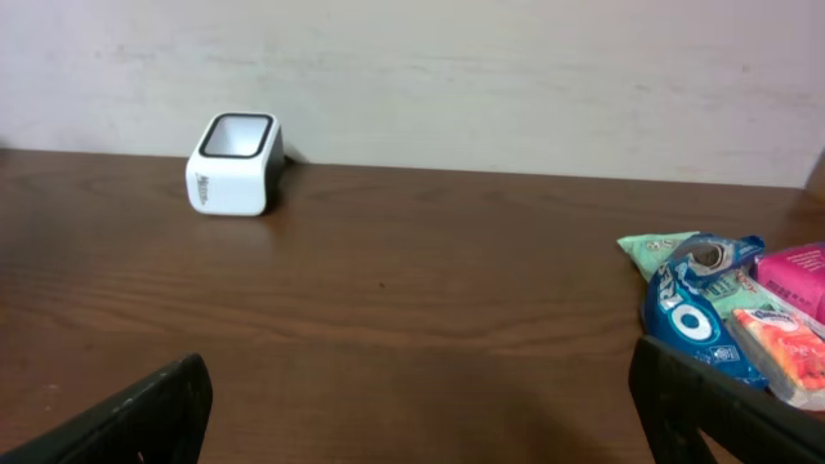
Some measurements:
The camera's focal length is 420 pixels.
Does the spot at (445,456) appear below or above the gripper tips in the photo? below
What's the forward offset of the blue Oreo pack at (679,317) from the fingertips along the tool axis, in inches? 7.3 in
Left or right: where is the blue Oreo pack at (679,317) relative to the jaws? right
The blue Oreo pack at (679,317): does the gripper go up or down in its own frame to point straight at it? down
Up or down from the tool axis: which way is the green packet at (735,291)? down
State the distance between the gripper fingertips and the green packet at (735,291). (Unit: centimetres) 37.2 cm
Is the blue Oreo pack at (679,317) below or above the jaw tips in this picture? above
